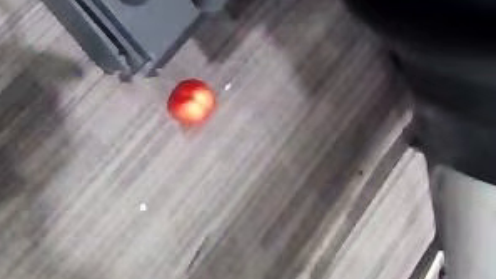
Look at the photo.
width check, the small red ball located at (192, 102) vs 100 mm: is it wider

no

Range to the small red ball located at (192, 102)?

646 mm

